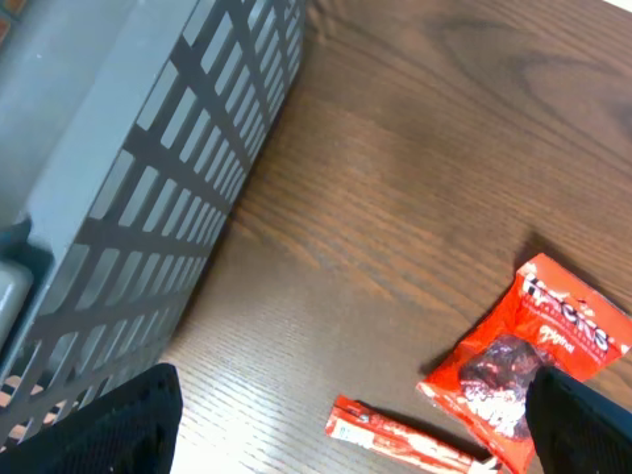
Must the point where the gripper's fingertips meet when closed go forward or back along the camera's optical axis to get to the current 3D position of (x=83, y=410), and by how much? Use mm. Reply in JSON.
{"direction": "back", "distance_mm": 20}

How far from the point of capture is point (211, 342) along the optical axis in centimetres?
38.0

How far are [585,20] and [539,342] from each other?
315mm

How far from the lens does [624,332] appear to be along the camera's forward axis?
0.337 metres

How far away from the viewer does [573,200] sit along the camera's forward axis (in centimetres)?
37.4

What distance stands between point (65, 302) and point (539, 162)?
0.381 meters

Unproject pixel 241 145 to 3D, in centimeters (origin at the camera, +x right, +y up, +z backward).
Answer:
(-4.9, 6.1, -29.0)

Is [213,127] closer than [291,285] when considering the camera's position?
Yes

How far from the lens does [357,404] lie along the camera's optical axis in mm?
365

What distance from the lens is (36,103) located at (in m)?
0.397

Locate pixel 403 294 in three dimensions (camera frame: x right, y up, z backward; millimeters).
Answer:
(78, -51, -374)

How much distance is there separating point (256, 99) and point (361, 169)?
142 millimetres

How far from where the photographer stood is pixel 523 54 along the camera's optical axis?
0.393m

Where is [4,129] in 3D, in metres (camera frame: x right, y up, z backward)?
(-0.273, 0.094, -0.396)

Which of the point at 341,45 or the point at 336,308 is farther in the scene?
the point at 341,45

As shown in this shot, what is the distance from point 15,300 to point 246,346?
271 mm

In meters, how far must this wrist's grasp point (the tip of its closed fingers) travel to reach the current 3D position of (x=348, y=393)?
0.292

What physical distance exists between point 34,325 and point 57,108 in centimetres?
32.1

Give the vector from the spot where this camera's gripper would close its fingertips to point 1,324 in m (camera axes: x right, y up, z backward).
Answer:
(-0.090, 0.011, -0.024)

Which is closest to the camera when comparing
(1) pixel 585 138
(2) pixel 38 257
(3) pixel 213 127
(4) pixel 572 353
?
(2) pixel 38 257

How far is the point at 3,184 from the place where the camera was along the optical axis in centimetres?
39.1

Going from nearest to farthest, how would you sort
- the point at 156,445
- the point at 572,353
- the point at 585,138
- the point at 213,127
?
the point at 156,445
the point at 213,127
the point at 572,353
the point at 585,138

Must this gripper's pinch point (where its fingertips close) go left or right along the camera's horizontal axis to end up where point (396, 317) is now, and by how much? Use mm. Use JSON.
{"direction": "right", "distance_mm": 65}

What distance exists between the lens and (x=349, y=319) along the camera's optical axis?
375mm

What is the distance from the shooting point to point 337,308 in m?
0.376

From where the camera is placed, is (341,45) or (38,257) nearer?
(38,257)

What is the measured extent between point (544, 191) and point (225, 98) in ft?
0.985
